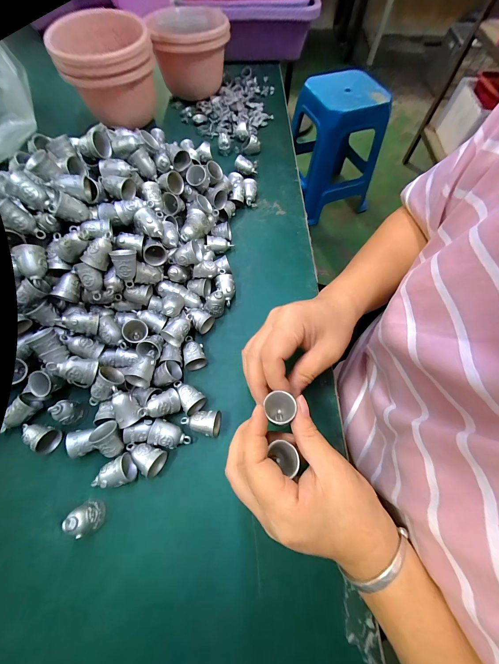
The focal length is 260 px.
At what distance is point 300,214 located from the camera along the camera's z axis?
1.267 ft

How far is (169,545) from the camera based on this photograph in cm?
22.6

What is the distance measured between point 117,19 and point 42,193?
0.397m

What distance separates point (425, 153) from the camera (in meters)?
1.363

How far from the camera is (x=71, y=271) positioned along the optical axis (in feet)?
0.862

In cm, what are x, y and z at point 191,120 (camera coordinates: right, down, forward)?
(-11.1, -40.4, 47.9)

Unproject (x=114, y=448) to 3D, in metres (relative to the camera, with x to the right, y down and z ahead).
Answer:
(-0.123, 0.105, 0.236)

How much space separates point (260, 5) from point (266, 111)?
0.575 feet

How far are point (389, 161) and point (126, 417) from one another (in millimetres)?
1799

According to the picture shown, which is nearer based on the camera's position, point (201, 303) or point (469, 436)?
point (469, 436)

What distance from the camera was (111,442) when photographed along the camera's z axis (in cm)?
23.4

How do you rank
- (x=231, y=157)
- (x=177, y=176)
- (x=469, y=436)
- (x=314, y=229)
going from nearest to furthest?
1. (x=469, y=436)
2. (x=177, y=176)
3. (x=231, y=157)
4. (x=314, y=229)

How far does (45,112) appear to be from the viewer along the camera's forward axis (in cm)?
54.9

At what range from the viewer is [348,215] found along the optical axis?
1.320m

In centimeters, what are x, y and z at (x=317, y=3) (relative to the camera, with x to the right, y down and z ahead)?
(12.3, -59.6, 45.0)

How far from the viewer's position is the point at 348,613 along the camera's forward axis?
0.691 ft

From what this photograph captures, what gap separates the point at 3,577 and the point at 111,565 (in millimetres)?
87

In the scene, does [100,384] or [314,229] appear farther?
[314,229]

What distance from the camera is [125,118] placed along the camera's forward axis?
0.464m

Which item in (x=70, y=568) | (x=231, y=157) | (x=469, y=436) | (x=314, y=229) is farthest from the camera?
(x=314, y=229)

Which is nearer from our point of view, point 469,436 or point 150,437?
point 469,436

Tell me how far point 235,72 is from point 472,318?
2.214ft

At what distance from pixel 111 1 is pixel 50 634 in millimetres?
1205
